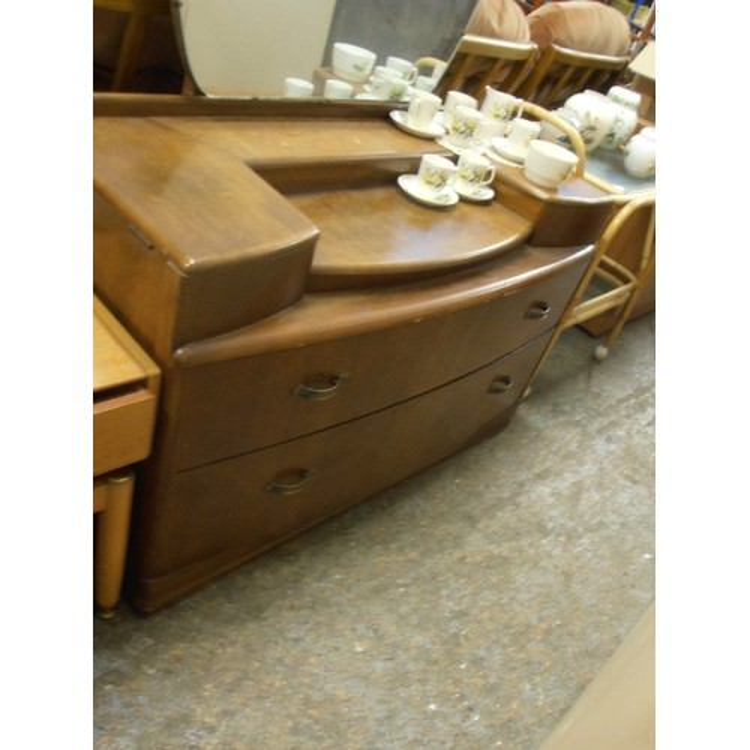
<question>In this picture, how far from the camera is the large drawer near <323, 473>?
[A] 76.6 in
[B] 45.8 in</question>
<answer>A</answer>
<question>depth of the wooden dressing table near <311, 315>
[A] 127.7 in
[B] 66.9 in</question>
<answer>B</answer>
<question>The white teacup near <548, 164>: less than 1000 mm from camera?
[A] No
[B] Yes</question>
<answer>A</answer>
